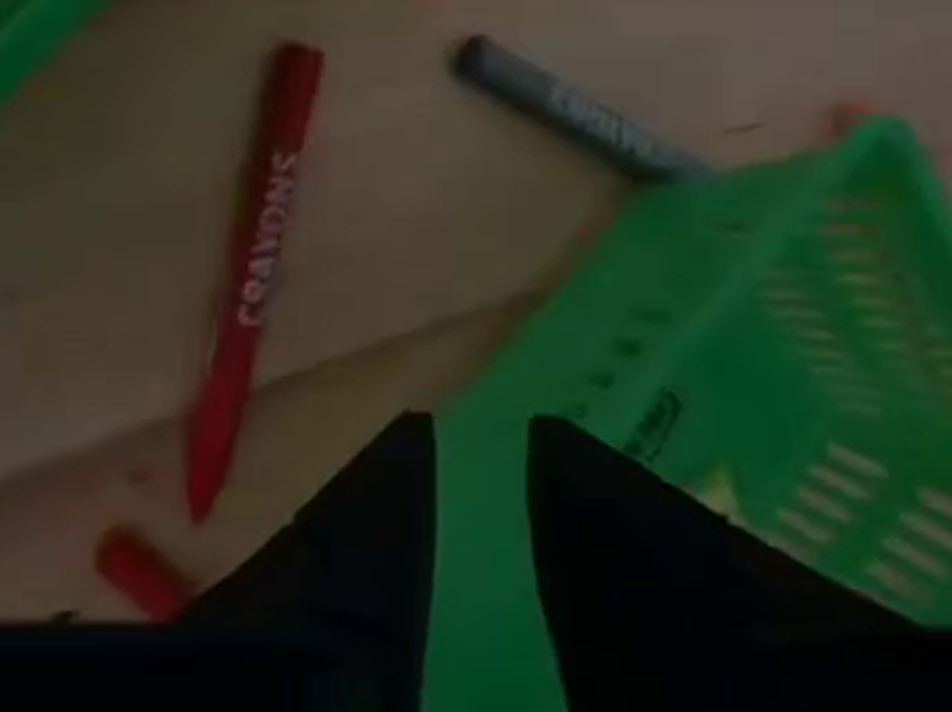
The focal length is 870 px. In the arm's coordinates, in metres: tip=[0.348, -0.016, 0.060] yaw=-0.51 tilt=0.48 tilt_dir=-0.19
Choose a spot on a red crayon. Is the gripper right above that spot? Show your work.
Red crayon: pixel (252, 260)
Where the gripper would land: (308, 345)
Gap right in the image: about -0.011 m
Gap up in the image: about 0.018 m
Image right, in the arm's axes = (cos(yaw), sin(yaw)) = (cos(-0.51), sin(-0.51)) = (0.873, -0.488)
Image up, in the arm's axes = (-sin(yaw), cos(yaw)) = (0.488, 0.873)
Move = gap right * image right + gap up * image up = -0.011 * (0.873, -0.488) + 0.018 * (0.488, 0.873) = (-0.001, 0.021) m
Target = tip + move = (0.348, -0.016) + (-0.001, 0.021) = (0.347, 0.005) m
Distance to move = sqrt((-0.001)^2 + 0.021^2) = 0.021 m
Lined up (within 0.02 m)? 0.021 >= 0.02, so no
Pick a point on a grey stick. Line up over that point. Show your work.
Grey stick: pixel (580, 110)
Where the gripper would land: (308, 345)
Gap right in the image: about 0.057 m
Gap up in the image: about 0.044 m
Image right, in the arm's axes = (cos(yaw), sin(yaw)) = (cos(-0.51), sin(-0.51)) = (0.873, -0.488)
Image up, in the arm's axes = (-sin(yaw), cos(yaw)) = (0.488, 0.873)
Move = gap right * image right + gap up * image up = 0.057 * (0.873, -0.488) + 0.044 * (0.488, 0.873) = (0.071, 0.011) m
Target = tip + move = (0.348, -0.016) + (0.071, 0.011) = (0.419, -0.005) m
Distance to move = sqrt(0.071^2 + 0.011^2) = 0.072 m
Lined up before moving (within 0.02 m)? 0.072 >= 0.02, so no
